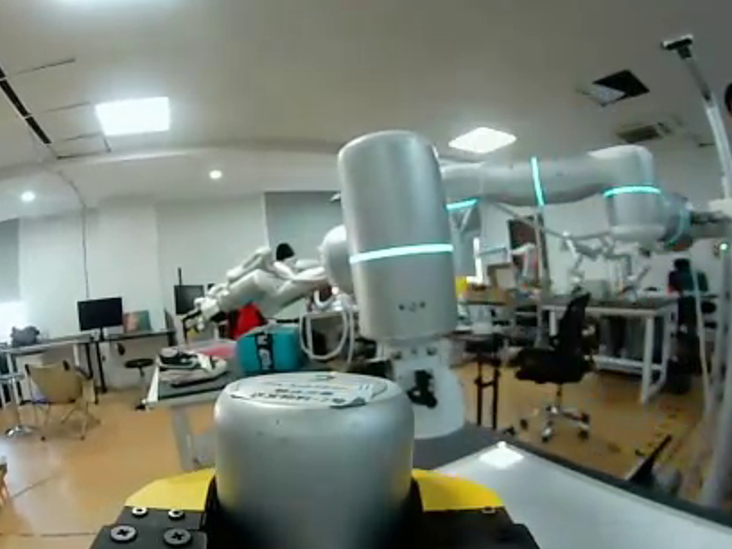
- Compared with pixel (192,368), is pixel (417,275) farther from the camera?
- no
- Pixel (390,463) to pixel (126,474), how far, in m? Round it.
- 2.7 metres
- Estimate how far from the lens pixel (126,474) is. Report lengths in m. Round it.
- 1.8 metres
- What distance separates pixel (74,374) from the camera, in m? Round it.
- 2.3 metres
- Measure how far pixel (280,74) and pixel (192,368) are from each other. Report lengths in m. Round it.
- 2.2 metres
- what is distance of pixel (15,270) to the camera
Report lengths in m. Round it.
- 3.3 metres
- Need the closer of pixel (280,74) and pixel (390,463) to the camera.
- pixel (390,463)
